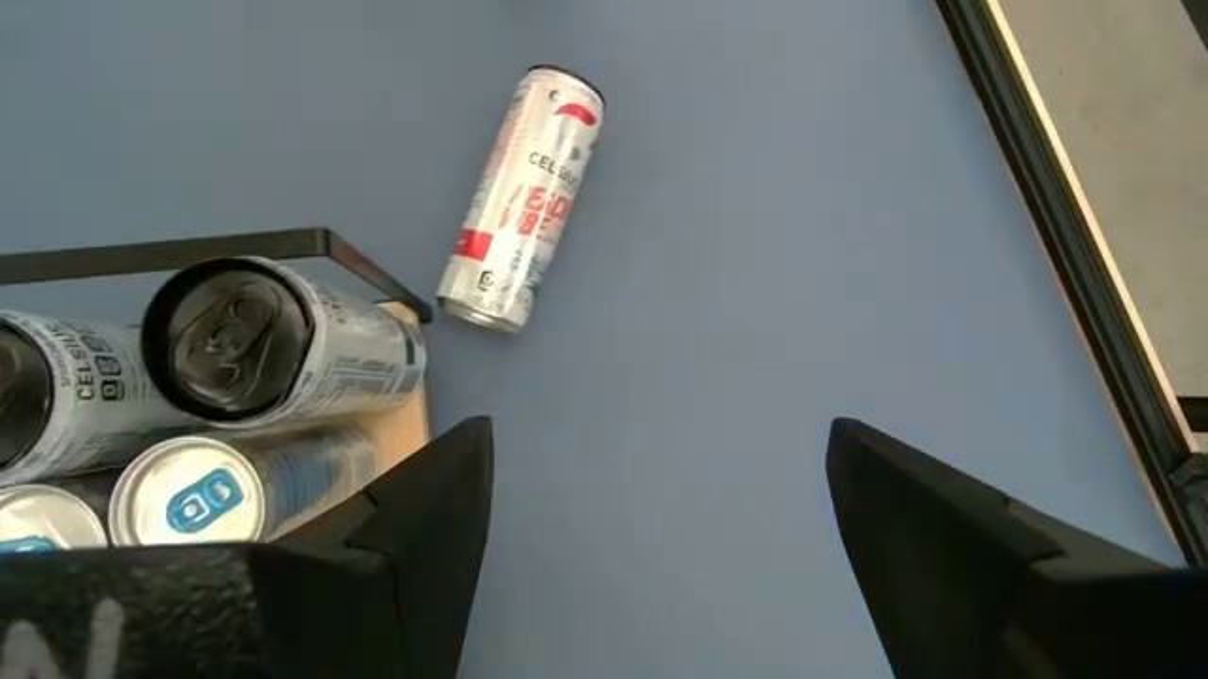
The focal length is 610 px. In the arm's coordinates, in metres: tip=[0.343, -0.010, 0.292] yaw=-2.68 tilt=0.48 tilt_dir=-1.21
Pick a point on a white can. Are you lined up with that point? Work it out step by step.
White can: at (223, 487)
Spot straight below the gripper: (605, 420)
Error right in the picture ≈ -0.140 m
Error up in the picture ≈ -0.021 m
Picture right, in the arm's axes = (cos(yaw), sin(yaw)) = (cos(-2.68), sin(-2.68)) = (-0.895, -0.445)
Picture up, in the arm's axes = (-sin(yaw), cos(yaw)) = (0.445, -0.895)
Move = error right · picture right + error up · picture up = -0.140 · (-0.895, -0.445) + (-0.021) · (0.445, -0.895) = (0.116, 0.081) m
New position = tip + move = (0.343, -0.010) + (0.116, 0.081) = (0.459, 0.071) m
Distance to move = √(0.116² + 0.081²) = 0.141 m
Lined up (within 0.02 m)? 0.141 ≥ 0.02, so no
